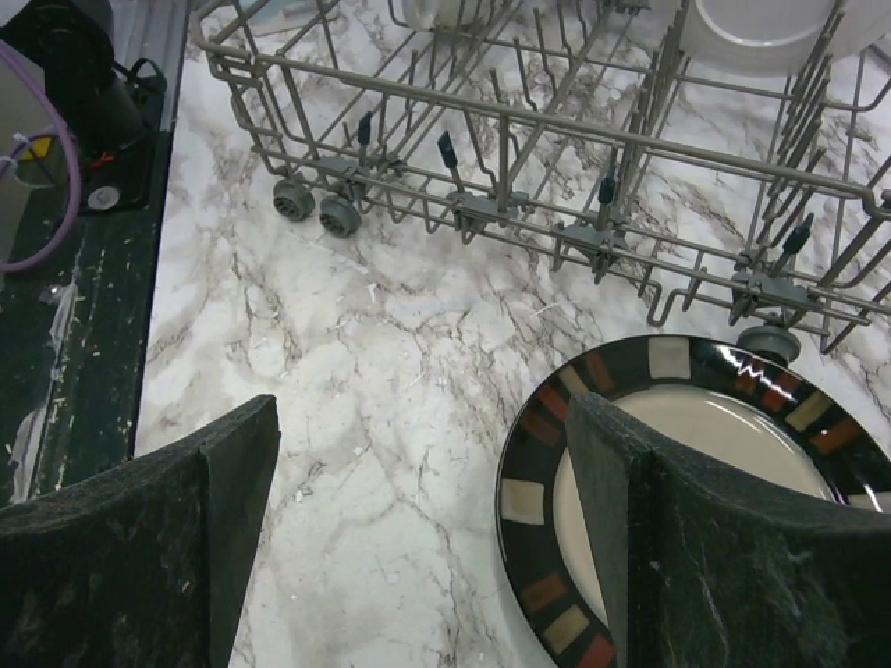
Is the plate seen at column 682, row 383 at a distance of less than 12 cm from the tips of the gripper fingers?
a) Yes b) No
b
